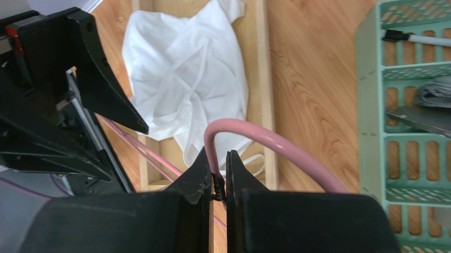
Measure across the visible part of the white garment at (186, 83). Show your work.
Physical size ≈ 20.4 cm
Edges: (131, 85), (246, 81)
Size in the image = √((246 − 131)² + (85 − 81)²) = 115 px
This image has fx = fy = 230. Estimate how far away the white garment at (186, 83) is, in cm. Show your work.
Depth = focal length × physical size ÷ size in the image = 230 × 20.4 ÷ 115 = 40.8 cm
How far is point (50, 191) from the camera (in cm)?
52.1
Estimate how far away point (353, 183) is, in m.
0.354
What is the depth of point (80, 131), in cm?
49.3
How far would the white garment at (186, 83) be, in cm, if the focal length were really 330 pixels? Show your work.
Depth = focal length × physical size ÷ size in the image = 330 × 20.4 ÷ 115 = 58.5 cm
